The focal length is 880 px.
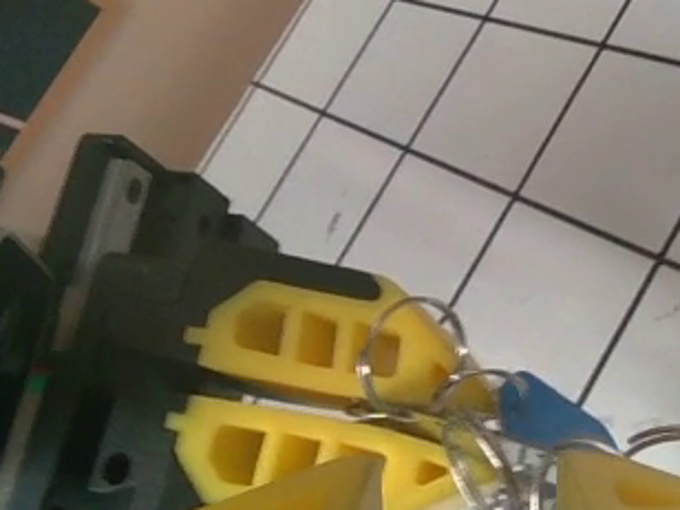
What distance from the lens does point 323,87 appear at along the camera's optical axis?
64.4 cm

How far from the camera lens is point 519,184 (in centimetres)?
47.9

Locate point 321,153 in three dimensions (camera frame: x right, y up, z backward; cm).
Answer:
(-1.2, 7.1, -61.4)

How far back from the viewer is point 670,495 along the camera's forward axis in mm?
76

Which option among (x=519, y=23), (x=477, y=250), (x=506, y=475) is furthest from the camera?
(x=519, y=23)

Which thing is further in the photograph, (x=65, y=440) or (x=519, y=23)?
(x=519, y=23)

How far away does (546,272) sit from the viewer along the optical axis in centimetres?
44.4

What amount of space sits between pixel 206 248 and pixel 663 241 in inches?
11.11

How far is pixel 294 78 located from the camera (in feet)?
2.209

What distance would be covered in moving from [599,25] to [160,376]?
382 mm

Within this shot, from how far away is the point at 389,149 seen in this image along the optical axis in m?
0.565

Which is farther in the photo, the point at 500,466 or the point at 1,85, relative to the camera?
the point at 1,85

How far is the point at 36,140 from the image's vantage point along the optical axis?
697 mm

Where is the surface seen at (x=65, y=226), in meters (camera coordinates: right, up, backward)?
(-0.060, 0.007, -0.200)

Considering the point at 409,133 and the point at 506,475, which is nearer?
the point at 506,475

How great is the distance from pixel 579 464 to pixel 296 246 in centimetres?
51.0

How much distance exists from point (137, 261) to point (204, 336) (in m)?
0.022

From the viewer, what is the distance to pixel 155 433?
17.9 cm

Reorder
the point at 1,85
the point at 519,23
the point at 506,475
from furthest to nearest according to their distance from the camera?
the point at 1,85 > the point at 519,23 > the point at 506,475

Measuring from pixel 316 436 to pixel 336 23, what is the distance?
1.753 feet

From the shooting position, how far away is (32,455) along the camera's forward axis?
18.2 centimetres

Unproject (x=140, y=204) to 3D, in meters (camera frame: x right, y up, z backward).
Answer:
(-0.046, 0.012, -0.211)

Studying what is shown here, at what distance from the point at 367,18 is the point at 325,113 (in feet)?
0.264
